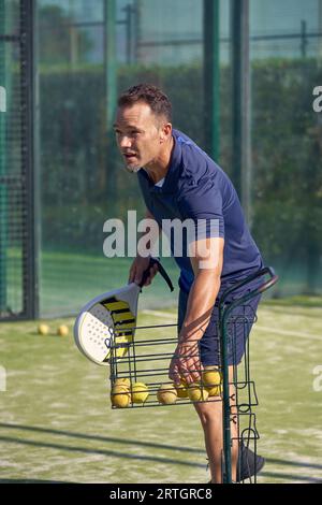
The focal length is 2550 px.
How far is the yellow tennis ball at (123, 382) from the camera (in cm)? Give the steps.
Endpoints: (114, 380), (130, 383)
Actual span ≈ 6.0 cm
Span in the image = √((130 − 114)² + (383 − 380)²) = 16 px
Distance = focal length × actual span / span in the image = 2550 × 6.0 / 16 = 956.2 cm
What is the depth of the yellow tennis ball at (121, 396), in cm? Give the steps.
Endpoints: (120, 385), (120, 408)
Actual span ≈ 8.8 cm
Span in the image = 408 − 385 = 23 px
Distance = focal length × actual span / span in the image = 2550 × 8.8 / 23 = 975.7 cm
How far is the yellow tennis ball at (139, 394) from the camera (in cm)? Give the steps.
Endpoints: (140, 382), (140, 403)
Actual span ≈ 8.0 cm
Span in the image = 403 − 382 = 21 px
Distance = focal length × actual span / span in the image = 2550 × 8.0 / 21 = 971.4 cm
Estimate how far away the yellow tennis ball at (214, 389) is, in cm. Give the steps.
Endpoints: (206, 389), (221, 389)
Actual span ≈ 5.8 cm
Span in the image = 221 − 206 = 15 px
Distance = focal length × actual span / span in the image = 2550 × 5.8 / 15 = 986.0 cm
